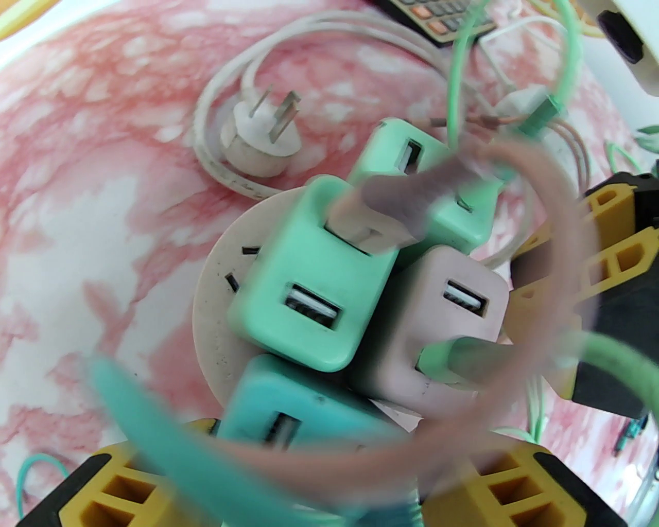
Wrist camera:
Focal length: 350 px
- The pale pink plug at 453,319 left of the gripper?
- nope
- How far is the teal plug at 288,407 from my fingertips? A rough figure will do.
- 0.03 meters
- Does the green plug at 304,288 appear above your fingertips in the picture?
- yep
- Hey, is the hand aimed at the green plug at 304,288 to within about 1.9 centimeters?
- nope
